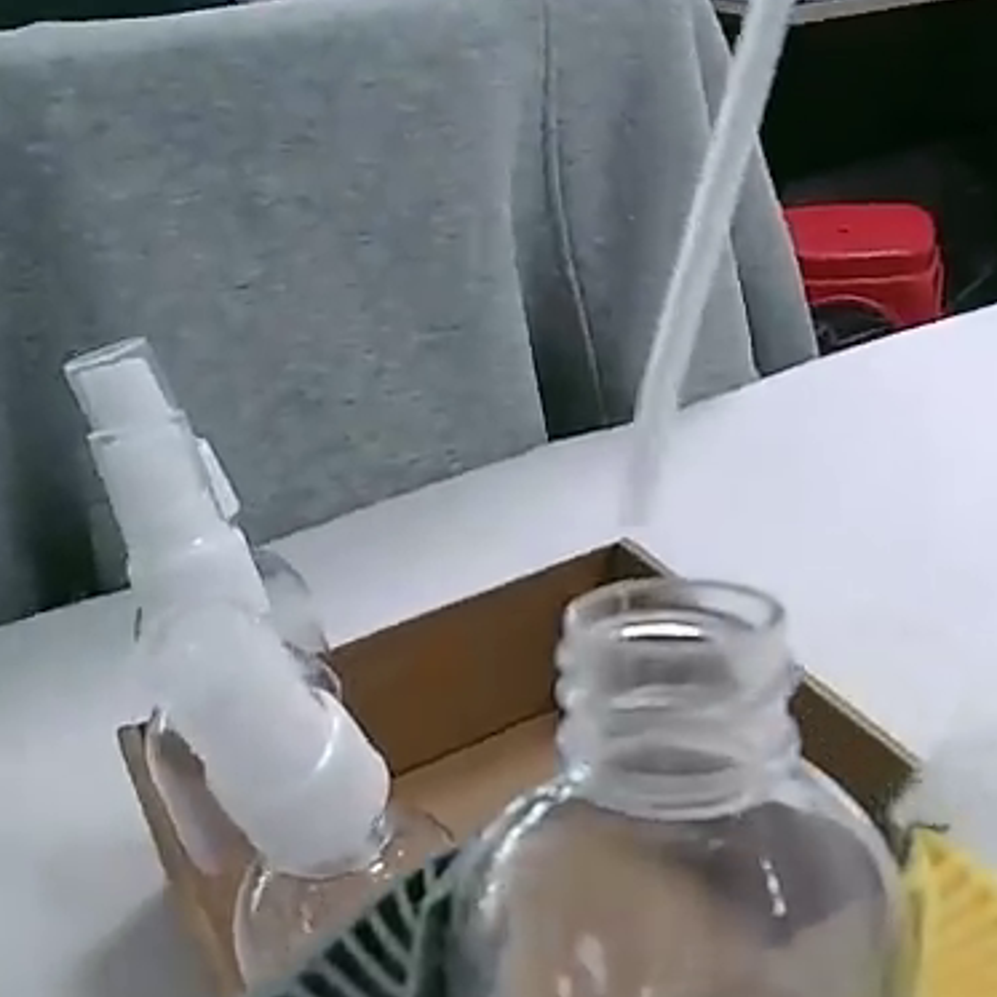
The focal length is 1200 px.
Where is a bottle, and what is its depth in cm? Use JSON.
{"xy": [677, 984], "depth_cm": 9.9}
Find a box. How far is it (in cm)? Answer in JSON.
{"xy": [453, 690], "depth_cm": 35.8}
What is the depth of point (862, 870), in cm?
10.8
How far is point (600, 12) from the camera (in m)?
0.481
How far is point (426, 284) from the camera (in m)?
0.481
